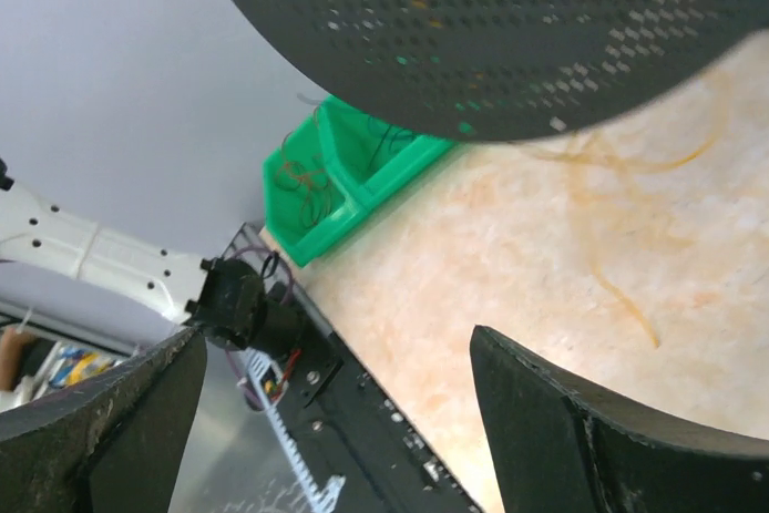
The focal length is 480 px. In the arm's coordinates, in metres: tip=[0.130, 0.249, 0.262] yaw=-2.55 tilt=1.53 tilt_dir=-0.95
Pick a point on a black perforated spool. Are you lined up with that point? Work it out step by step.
Black perforated spool: pixel (475, 71)
Spot straight below the gripper: (615, 481)
Gap right in the image ≈ 0.069 m (measured in the arm's xy plane; from this camera angle, the point appears left of the landing spot)
Gap up in the image ≈ 0.047 m
Image right, in the arm's axes = (cos(yaw), sin(yaw)) = (cos(-2.55), sin(-2.55)) = (-0.830, -0.558)
Image up, in the arm's axes = (-sin(yaw), cos(yaw)) = (0.558, -0.830)
Move = gap right × image right + gap up × image up = 0.069 × (-0.830, -0.558) + 0.047 × (0.558, -0.830) = (-0.031, -0.078) m
Goal = tip + move = (0.130, 0.249) + (-0.031, -0.078) = (0.099, 0.171) m
Length of the move = √((-0.031)² + (-0.078)²) = 0.084 m
Lined up (within 0.02 m)? 0.084 ≥ 0.02, so no
